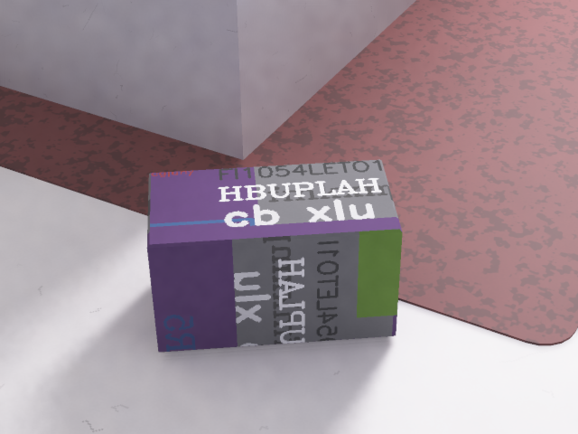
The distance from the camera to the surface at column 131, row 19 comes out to 44.6 centimetres.
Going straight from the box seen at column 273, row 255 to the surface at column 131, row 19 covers 15.2 centimetres.
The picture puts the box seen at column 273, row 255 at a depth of 34.2 centimetres.
